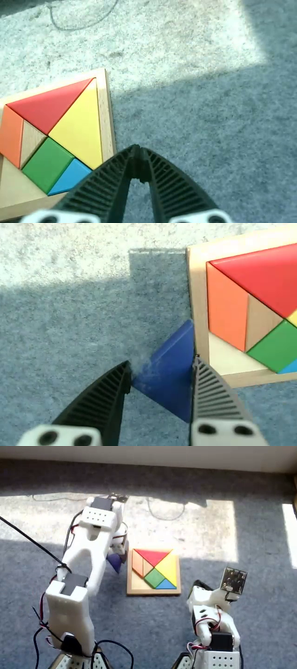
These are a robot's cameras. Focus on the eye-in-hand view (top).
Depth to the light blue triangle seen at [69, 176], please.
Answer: That's 6.5 inches.
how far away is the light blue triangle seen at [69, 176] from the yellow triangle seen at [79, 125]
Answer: Just about 1.7 inches.
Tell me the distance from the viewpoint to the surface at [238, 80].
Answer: Maybe 7.0 inches.
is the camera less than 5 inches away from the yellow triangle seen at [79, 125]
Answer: No
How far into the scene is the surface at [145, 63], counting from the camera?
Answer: I'd estimate 8.2 inches.
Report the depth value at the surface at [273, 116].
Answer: It's roughly 6.3 inches from the lens.
